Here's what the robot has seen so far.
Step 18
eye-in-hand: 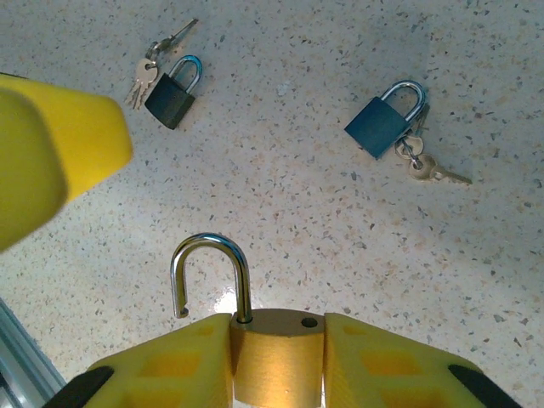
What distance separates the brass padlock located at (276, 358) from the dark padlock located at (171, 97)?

202 mm

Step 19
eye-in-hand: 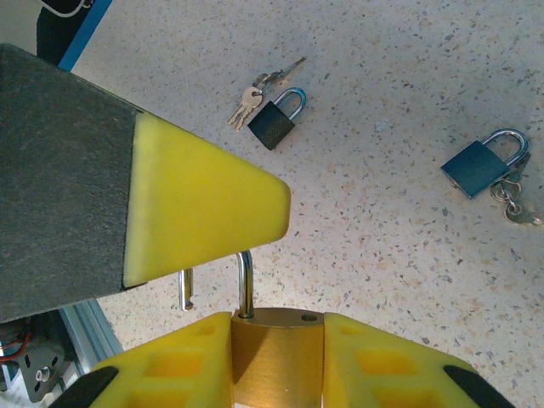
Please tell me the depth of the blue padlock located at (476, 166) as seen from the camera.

183 mm

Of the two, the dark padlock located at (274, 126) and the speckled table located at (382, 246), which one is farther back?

the dark padlock

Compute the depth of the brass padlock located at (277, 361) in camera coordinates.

81 mm

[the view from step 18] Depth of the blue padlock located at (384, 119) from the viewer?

172 mm

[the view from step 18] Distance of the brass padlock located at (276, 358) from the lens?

80 mm

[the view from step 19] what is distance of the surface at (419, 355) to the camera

67 mm

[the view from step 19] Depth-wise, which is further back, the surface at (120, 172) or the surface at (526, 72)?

the surface at (526, 72)

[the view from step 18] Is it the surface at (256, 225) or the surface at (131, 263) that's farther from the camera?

the surface at (131, 263)

